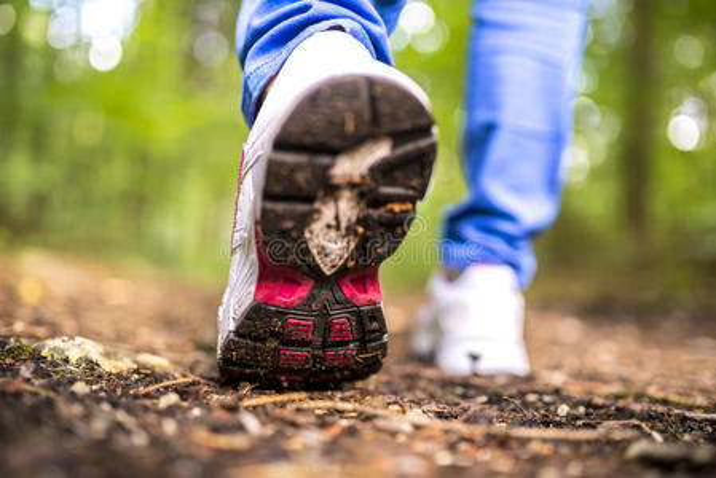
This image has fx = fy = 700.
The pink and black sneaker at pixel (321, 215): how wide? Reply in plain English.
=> The pink and black sneaker at pixel (321, 215) is approximately 9.4 cm in width.
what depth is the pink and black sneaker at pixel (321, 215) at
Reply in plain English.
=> Along the camera's viewing axis, the pink and black sneaker at pixel (321, 215) is 38.2 cm out.
